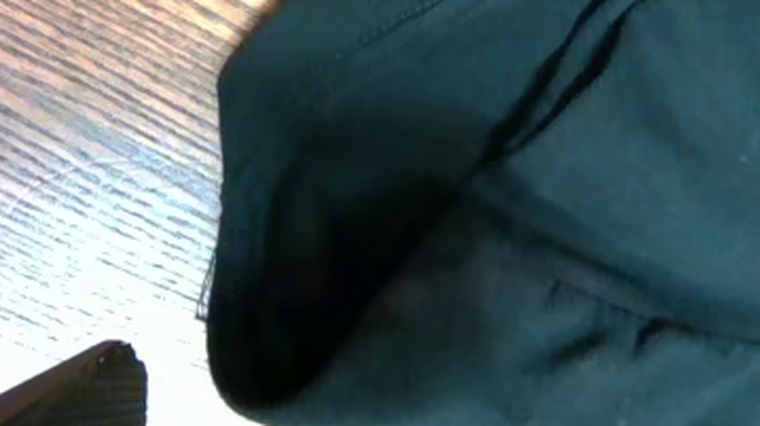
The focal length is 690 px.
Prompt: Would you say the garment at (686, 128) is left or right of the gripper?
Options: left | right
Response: right

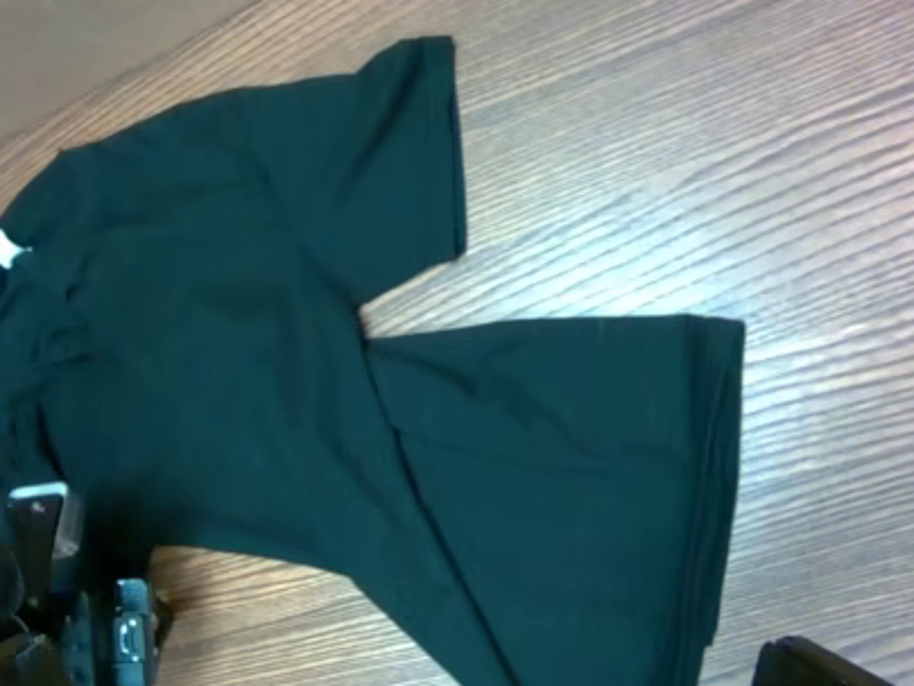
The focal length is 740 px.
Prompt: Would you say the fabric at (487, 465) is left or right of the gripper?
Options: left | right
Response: right

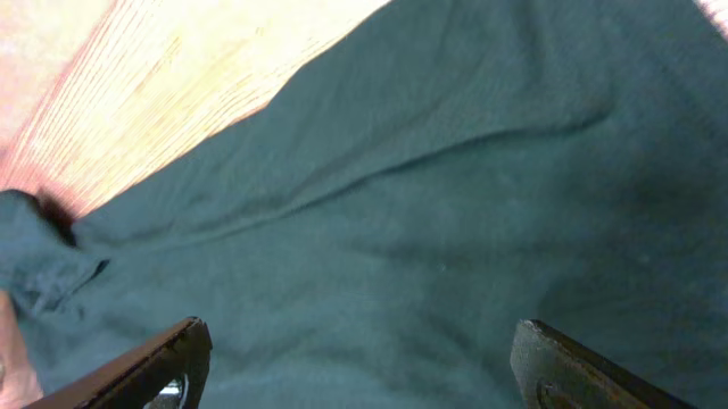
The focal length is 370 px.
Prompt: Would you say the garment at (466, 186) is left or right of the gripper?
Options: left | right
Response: right

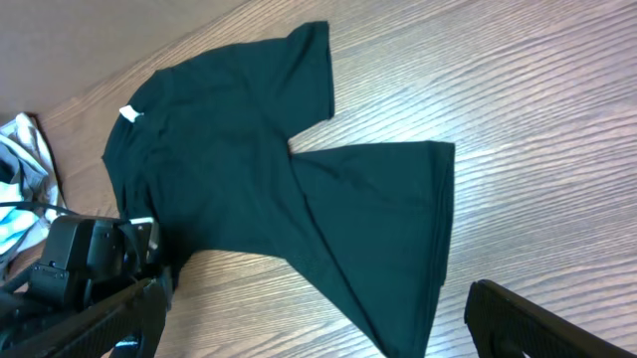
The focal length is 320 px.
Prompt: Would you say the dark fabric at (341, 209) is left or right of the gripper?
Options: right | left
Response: right

